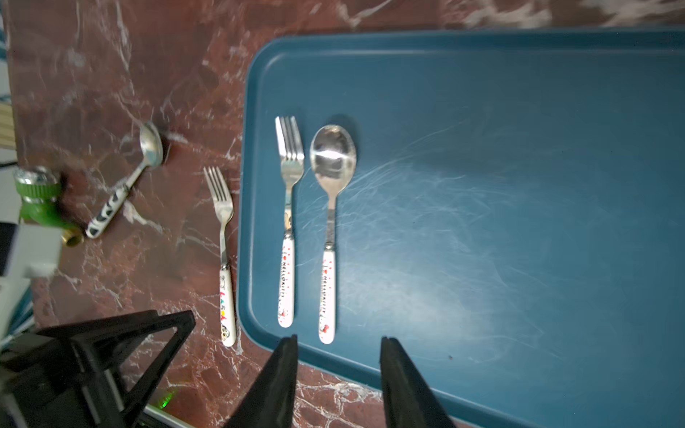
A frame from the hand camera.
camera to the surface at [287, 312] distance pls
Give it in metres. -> 0.228m.
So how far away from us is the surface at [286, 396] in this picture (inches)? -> About 3.2in from the camera.
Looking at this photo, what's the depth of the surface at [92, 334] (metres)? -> Looks like 0.148m.
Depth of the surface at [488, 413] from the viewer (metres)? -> Looks like 0.203m.
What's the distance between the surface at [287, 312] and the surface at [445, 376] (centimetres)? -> Approximately 14.6cm.
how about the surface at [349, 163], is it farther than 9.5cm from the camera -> Yes
